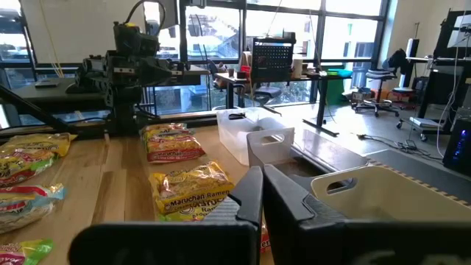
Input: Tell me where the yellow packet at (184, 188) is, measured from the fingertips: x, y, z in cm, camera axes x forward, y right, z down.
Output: (27.6, -10.0, 6.7)
